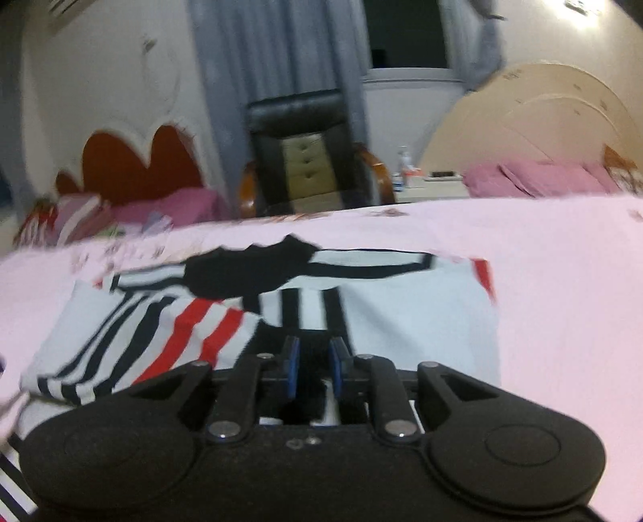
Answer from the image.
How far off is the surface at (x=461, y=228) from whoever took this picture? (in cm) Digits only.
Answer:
31
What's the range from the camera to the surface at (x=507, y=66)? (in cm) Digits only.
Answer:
100
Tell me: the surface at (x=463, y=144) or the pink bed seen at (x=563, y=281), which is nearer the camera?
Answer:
pink bed seen at (x=563, y=281)
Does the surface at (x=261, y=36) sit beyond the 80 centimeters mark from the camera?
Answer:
Yes.
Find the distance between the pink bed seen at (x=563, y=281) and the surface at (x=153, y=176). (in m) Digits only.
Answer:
1.83
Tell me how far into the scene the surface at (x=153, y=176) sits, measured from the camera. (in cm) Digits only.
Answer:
148
